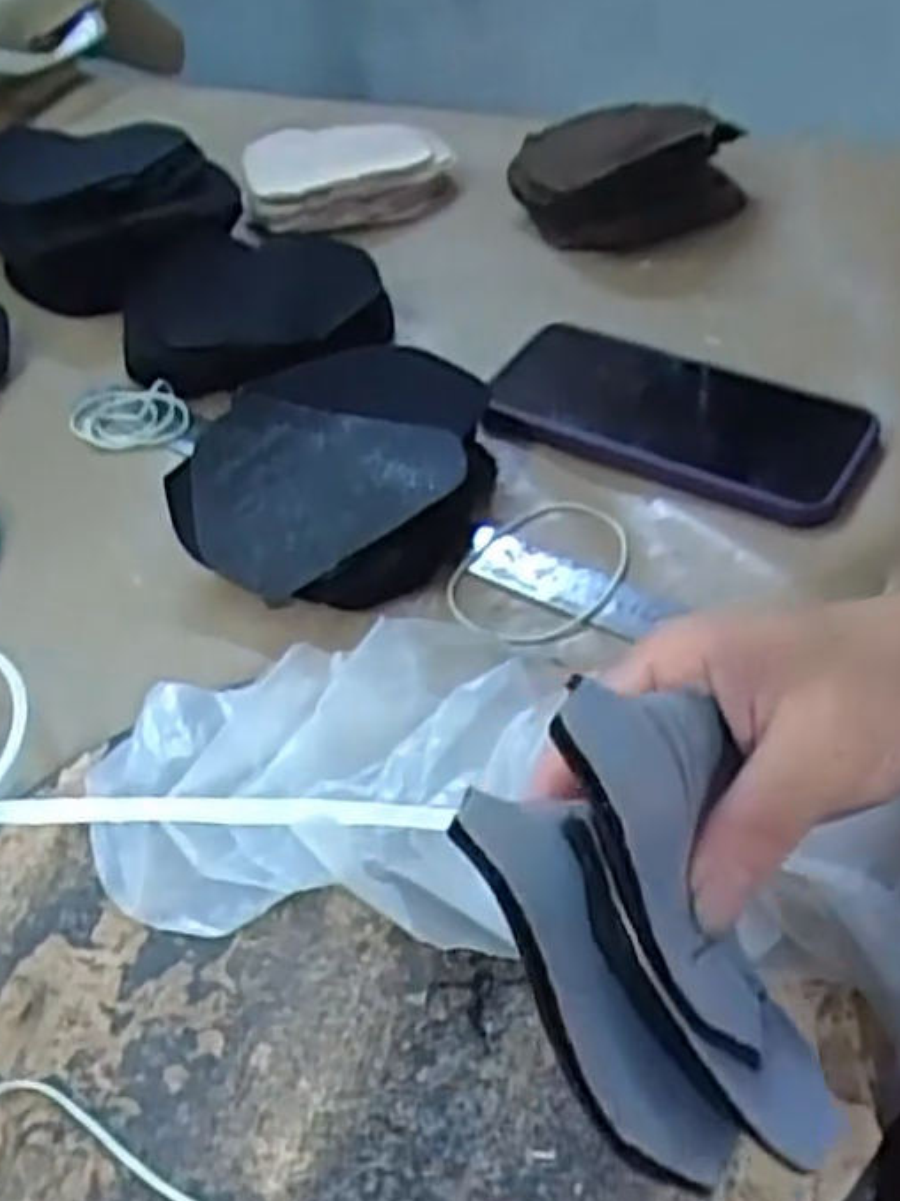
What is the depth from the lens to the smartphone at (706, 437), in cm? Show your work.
Edges: (501, 369), (863, 478)
Physical span parallel to the image plane ≈ 17.2 cm
Span in pixels = sqrt((863 - 501)^2 + (478 - 369)^2) = 378 px
Focal length ≈ 1190 px
Depth = focal length * physical span / span in pixels = 1190 * 17.2 / 378 = 54.1 cm
